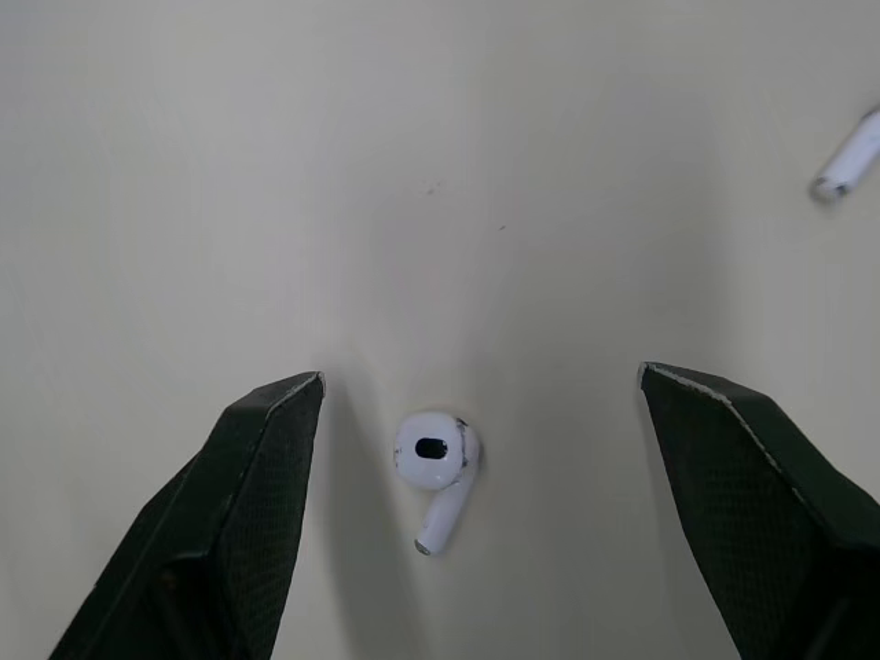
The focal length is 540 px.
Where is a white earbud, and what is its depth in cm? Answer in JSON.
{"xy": [435, 447], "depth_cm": 10.4}
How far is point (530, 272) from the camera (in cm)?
10.5
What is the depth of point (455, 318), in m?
0.106
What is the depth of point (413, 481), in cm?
10.4
